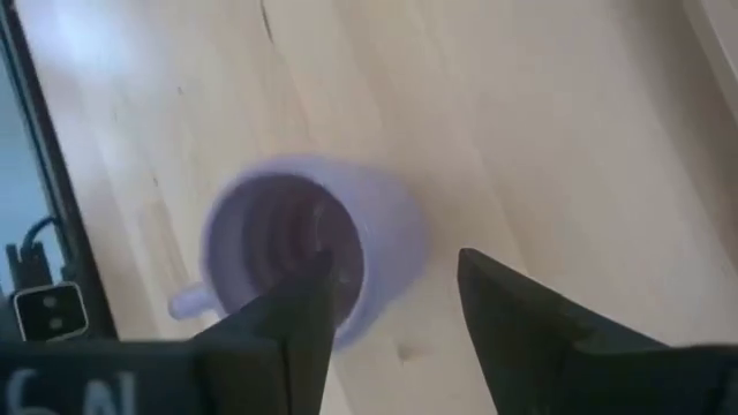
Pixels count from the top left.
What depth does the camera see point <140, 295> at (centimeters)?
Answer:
31.2 cm
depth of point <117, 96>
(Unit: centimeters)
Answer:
31.6 cm
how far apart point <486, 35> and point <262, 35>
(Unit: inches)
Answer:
6.2 in
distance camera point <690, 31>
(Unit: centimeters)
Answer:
20.0 cm
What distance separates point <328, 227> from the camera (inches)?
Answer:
8.9 in
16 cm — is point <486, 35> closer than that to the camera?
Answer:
nope
